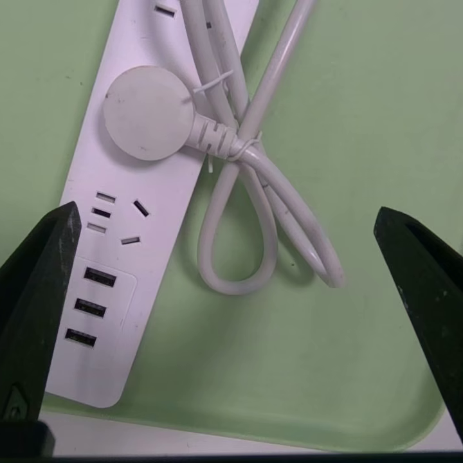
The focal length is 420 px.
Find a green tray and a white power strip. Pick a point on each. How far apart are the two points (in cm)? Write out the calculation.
Green tray: at (287, 365), depth ≈ 20.8 cm
White power strip: at (130, 193), depth ≈ 17.0 cm
Difference across the image ≈ 11.0 cm
Depth difference = 20.8 - 17.0 = 3.8 cm
Distance = sqrt(difference across the image^2 + depth difference^2) = sqrt(11.0^2 + 3.8^2) = 11.6 cm
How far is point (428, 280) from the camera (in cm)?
9.7
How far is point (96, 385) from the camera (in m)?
0.195
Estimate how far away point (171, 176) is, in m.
0.168
